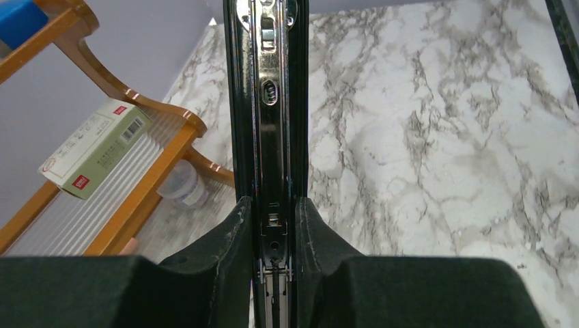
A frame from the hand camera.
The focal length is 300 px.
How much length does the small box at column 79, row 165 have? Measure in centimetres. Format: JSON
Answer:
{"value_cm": 11}
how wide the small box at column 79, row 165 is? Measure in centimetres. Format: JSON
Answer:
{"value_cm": 6}
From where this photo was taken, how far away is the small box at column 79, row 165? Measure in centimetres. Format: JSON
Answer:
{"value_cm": 30}
